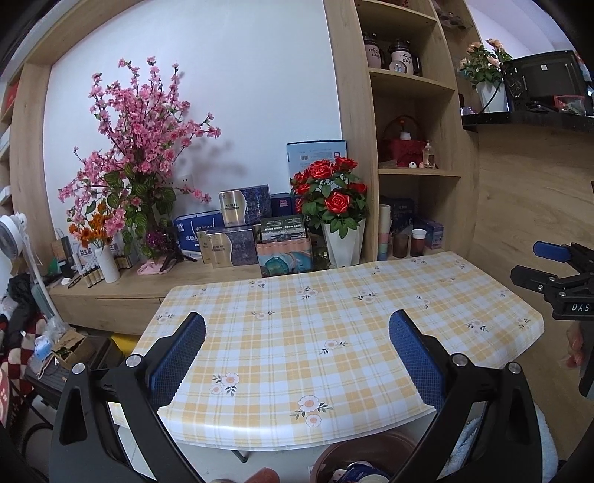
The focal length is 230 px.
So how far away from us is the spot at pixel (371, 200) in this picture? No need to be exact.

0.78 metres

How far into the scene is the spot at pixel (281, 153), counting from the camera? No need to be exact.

1.03 metres

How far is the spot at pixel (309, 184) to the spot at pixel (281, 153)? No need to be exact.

0.37 metres

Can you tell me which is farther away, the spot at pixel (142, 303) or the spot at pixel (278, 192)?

The spot at pixel (278, 192)

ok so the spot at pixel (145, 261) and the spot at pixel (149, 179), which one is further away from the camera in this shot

The spot at pixel (145, 261)

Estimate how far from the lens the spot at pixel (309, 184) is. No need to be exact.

0.76 metres

